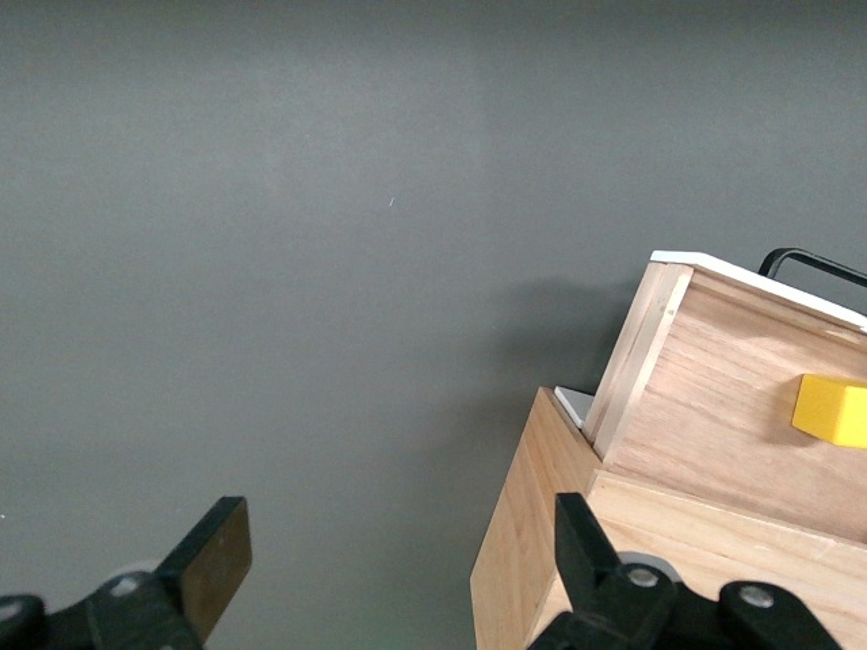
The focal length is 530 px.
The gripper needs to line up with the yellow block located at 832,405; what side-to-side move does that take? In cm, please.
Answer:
33.0 centimetres to the right.
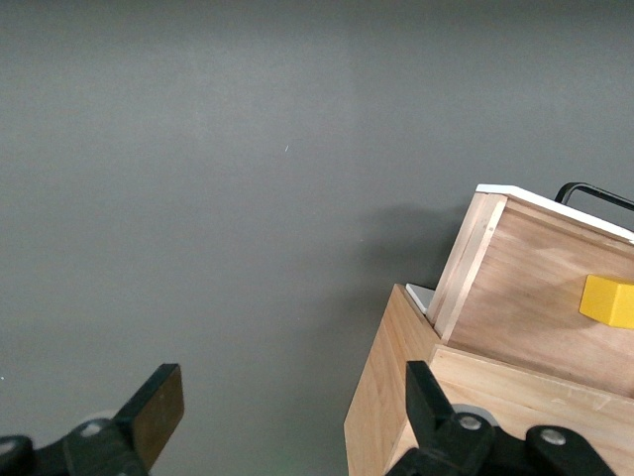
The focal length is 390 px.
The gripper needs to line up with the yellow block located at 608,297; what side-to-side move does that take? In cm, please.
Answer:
33.1 centimetres to the right.
